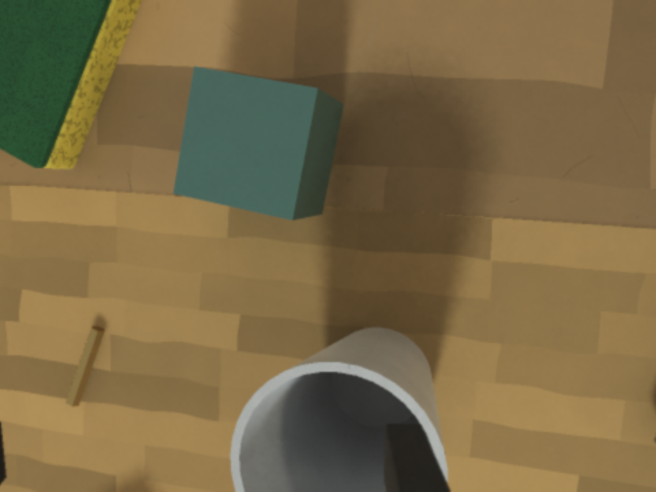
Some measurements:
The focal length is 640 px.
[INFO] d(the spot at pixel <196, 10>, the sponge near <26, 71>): 7.9 cm
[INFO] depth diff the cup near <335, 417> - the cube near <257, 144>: 4.1 cm
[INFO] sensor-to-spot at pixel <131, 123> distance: 30.2 cm
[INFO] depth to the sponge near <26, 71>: 28.1 cm
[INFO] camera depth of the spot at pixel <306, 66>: 28.2 cm
